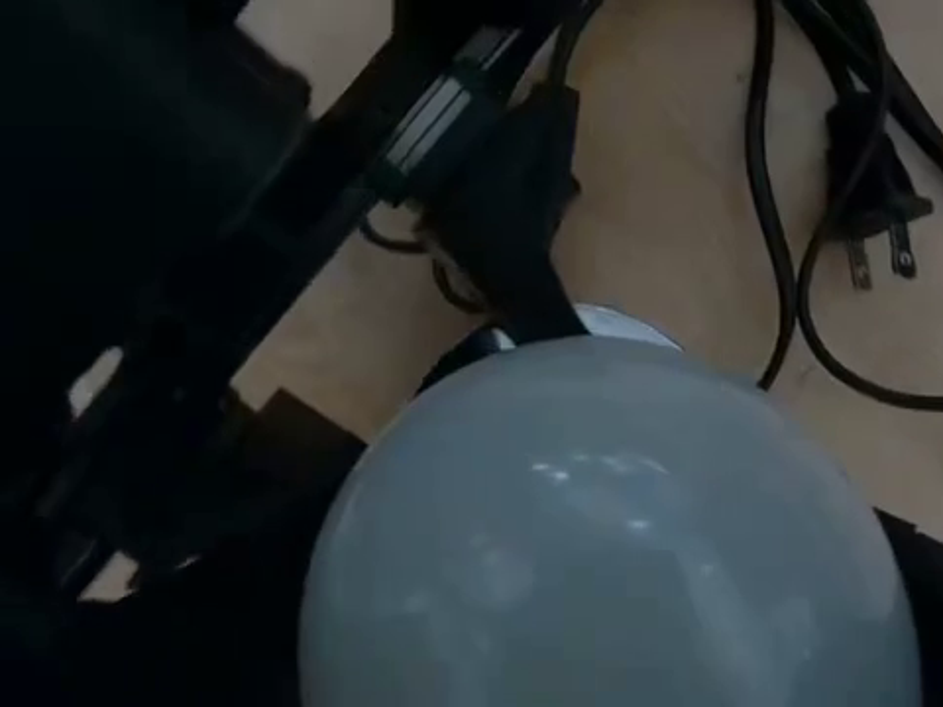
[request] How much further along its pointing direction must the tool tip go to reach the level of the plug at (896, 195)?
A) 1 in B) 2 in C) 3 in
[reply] C) 3 in
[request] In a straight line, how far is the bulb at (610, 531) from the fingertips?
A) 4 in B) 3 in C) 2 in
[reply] C) 2 in
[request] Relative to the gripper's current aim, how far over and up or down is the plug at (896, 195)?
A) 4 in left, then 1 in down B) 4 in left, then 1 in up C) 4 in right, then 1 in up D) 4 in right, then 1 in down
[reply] C) 4 in right, then 1 in up
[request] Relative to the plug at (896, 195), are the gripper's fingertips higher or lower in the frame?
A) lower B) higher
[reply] A) lower
